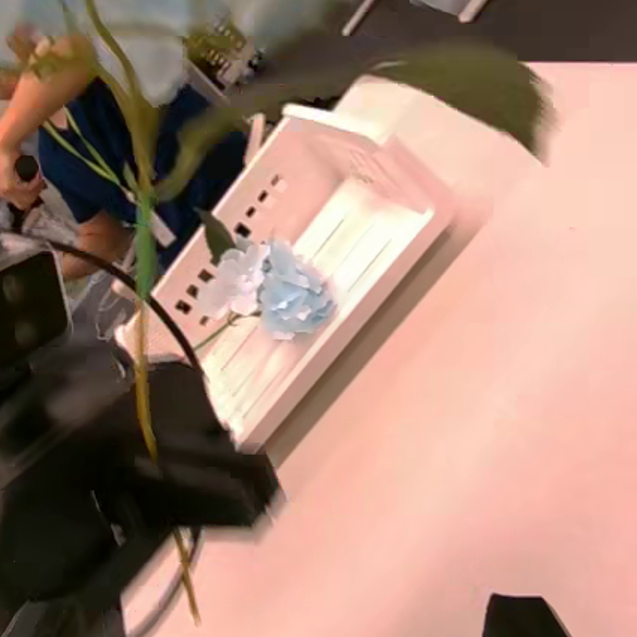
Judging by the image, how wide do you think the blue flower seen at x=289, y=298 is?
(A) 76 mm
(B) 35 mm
A
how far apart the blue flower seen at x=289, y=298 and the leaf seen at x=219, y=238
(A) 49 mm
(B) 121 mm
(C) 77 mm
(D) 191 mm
B
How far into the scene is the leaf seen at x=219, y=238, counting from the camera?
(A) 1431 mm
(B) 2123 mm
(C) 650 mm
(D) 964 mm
C
